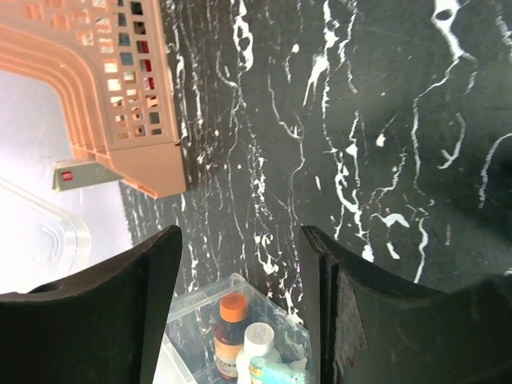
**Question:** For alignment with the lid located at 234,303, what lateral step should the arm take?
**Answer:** Left 1.5 centimetres.

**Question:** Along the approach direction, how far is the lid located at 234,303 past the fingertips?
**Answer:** ~4.0 centimetres.

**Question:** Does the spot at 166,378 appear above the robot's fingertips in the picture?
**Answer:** No.

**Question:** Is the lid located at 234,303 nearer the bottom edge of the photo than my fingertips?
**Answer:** Yes.

